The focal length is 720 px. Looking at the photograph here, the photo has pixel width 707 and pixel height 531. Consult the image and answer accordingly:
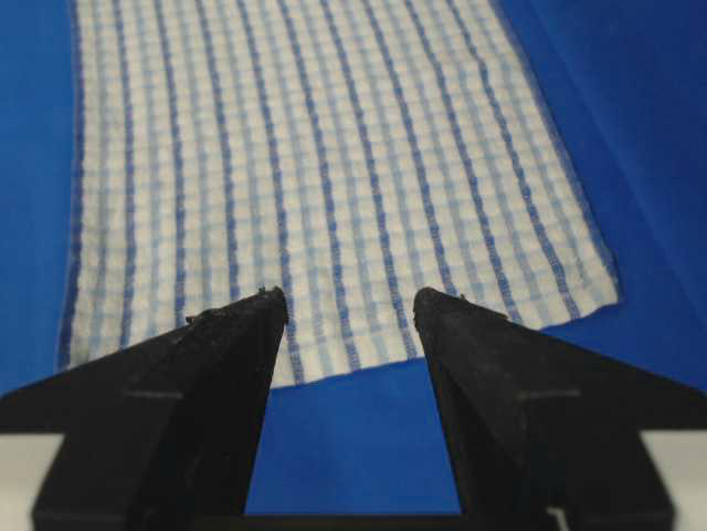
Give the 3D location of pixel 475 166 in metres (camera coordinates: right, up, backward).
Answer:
(0.072, 0.060, -0.408)

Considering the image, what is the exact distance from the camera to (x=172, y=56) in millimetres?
456

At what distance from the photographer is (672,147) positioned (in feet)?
1.341

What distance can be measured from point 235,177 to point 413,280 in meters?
0.117

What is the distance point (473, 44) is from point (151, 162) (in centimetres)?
21.2

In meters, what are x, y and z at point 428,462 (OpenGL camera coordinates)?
(0.035, -0.084, -0.321)

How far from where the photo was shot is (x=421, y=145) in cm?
41.7

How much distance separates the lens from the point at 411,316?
0.360 meters

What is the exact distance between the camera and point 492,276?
0.372 meters

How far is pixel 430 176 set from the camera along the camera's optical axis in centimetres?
40.5

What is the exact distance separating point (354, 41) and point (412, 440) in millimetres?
261

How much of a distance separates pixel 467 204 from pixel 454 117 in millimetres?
63

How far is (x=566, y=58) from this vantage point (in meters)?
0.450

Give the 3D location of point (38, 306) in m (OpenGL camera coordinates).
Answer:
(-0.155, -0.017, -0.364)

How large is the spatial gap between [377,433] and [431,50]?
0.251 m

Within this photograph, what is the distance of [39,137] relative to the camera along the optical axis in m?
0.423

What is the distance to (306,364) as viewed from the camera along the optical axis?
1.142 ft

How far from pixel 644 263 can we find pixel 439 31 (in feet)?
0.657
